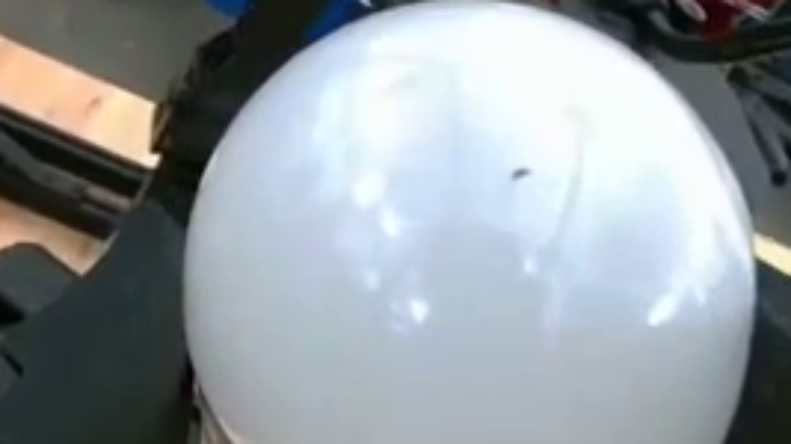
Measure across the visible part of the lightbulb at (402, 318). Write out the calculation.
Actual size: about 5.2 cm
Edges: (185, 318), (753, 318)
Size in pixels = 753 - 185 = 568 px
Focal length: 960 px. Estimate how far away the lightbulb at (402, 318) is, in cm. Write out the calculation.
Distance from the camera = focal length * actual size / size in pixels = 960 * 5.2 / 568 = 8.8 cm
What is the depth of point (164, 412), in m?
0.089
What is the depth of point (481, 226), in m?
0.082
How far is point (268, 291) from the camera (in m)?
0.085
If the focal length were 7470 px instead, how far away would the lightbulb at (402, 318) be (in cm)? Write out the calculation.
Distance from the camera = focal length * actual size / size in pixels = 7470 * 5.2 / 568 = 68.4 cm
